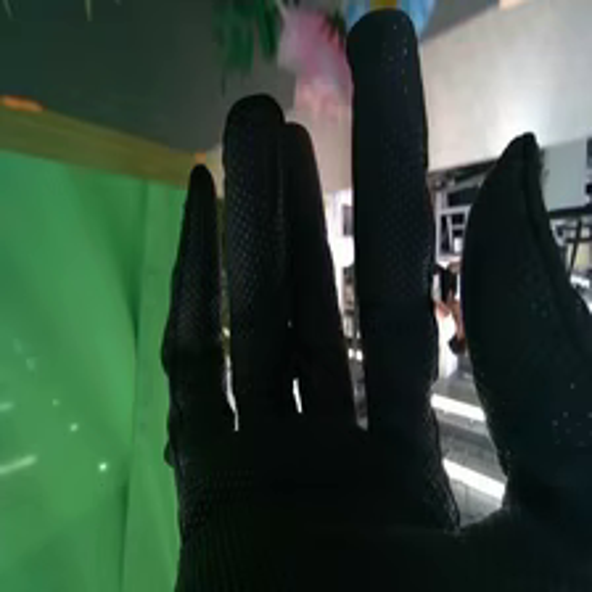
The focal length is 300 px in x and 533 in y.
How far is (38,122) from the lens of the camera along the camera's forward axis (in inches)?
10.01

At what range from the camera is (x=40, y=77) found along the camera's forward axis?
20.4 centimetres

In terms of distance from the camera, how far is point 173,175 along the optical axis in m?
0.396

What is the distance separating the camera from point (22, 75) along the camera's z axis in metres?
0.201

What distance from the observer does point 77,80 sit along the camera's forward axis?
20.8cm

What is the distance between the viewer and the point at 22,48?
181 millimetres
